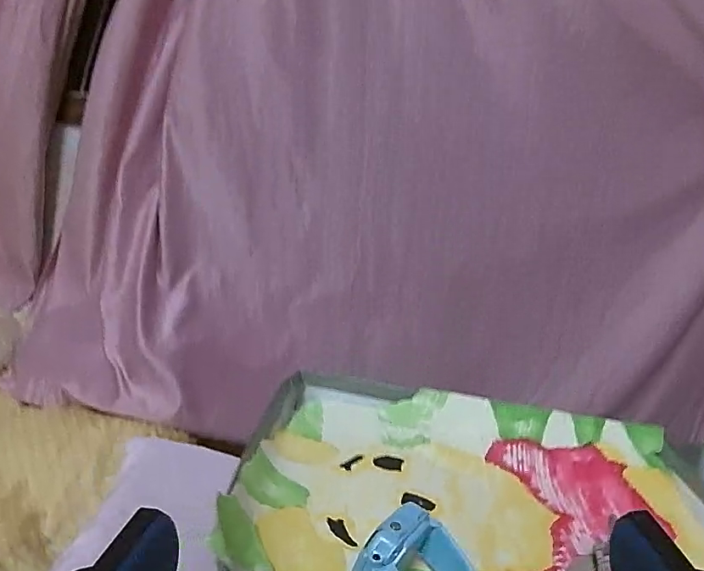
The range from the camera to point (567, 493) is 350 mm.
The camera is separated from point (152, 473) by 289 mm.
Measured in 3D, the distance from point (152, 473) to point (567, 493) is 298 mm.
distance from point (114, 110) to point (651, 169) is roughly 1111 mm
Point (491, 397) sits 1033 mm from the camera.
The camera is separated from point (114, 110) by 925 mm.
